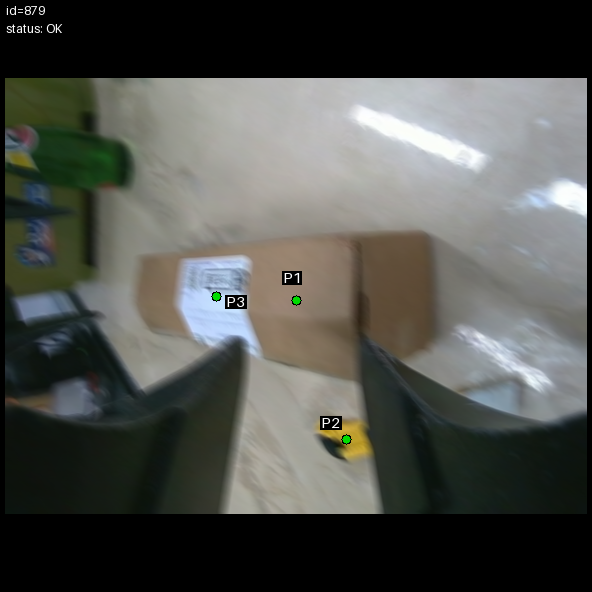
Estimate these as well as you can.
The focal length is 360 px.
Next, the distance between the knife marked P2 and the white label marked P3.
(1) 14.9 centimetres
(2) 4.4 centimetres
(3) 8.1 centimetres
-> 1
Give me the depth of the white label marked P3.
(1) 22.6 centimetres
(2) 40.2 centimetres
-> 1
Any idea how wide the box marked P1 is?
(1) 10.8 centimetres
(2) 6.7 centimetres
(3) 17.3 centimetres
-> 2
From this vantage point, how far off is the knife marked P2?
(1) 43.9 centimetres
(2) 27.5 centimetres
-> 2
